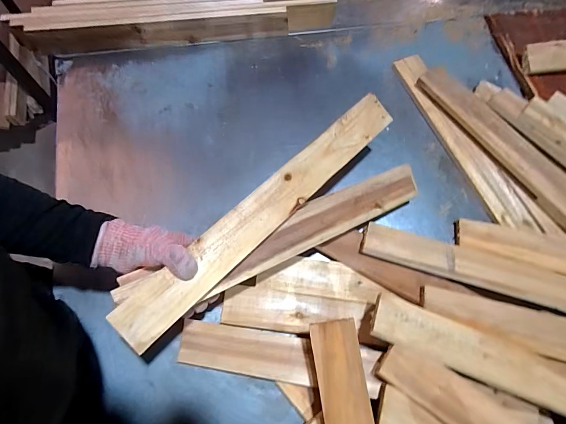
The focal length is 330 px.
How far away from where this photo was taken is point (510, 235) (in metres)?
0.554

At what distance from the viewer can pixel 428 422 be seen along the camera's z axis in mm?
415

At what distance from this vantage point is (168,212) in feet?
1.886

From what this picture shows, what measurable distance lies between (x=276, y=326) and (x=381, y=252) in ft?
0.652

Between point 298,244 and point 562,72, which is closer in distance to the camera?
point 298,244

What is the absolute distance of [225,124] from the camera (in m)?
0.629

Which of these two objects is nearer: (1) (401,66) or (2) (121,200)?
(2) (121,200)

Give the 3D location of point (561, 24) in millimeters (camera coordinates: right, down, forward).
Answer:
(612, -415, 738)

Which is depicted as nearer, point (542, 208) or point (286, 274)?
point (286, 274)

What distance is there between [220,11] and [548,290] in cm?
74.9

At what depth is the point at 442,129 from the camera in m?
0.632

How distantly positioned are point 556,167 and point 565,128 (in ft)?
0.218

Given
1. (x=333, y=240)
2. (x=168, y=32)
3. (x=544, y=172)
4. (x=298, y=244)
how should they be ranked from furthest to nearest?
(x=168, y=32)
(x=544, y=172)
(x=333, y=240)
(x=298, y=244)

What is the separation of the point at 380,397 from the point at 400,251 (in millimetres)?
207

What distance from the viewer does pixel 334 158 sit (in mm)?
496

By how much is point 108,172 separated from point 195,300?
1.053ft

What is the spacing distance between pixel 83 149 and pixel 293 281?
446 millimetres

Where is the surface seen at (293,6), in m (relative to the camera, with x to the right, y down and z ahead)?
(0.020, -0.418, 0.664)

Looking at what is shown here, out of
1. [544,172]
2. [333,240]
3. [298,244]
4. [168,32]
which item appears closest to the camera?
[298,244]

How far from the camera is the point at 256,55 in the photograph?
68.6 centimetres

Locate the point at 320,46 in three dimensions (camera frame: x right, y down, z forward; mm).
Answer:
(79, -349, 689)

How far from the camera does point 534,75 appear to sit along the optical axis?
0.686m

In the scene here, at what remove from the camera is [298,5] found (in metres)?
0.665
